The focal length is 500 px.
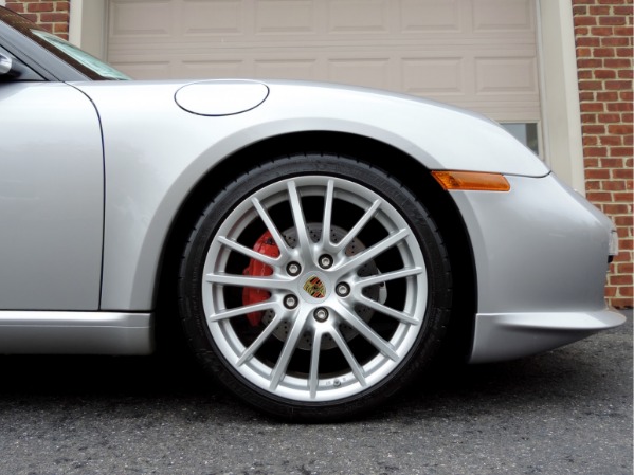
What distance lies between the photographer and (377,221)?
5.00 feet

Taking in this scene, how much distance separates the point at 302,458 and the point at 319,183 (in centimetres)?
72

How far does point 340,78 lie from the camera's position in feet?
13.3

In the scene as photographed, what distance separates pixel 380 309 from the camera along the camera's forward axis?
138 centimetres

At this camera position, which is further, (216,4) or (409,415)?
(216,4)

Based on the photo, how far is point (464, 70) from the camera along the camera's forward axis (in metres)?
4.06

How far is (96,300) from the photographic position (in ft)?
4.50

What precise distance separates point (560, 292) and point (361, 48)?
3.18 m

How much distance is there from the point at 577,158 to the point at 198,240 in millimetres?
3254

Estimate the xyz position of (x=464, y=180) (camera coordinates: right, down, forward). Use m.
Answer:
(0.41, -0.16, 1.39)

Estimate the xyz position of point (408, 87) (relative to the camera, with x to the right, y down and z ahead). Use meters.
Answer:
(0.73, -1.21, 4.05)

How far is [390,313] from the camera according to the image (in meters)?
1.38

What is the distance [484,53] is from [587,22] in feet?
2.46

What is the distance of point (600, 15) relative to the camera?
3737 mm

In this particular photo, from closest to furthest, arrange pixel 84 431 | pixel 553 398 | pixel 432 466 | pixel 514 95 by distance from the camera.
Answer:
pixel 432 466 → pixel 84 431 → pixel 553 398 → pixel 514 95

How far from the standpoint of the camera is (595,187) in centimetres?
363

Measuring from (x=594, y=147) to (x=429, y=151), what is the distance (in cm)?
286

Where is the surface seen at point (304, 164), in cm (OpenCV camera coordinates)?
(-4, -21, 142)

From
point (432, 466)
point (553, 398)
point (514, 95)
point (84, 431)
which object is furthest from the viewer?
point (514, 95)

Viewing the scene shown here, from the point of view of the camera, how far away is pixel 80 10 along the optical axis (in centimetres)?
379

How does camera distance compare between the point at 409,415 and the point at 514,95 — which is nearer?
the point at 409,415

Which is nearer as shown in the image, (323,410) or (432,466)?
(432,466)

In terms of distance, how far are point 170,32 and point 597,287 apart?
3.79m
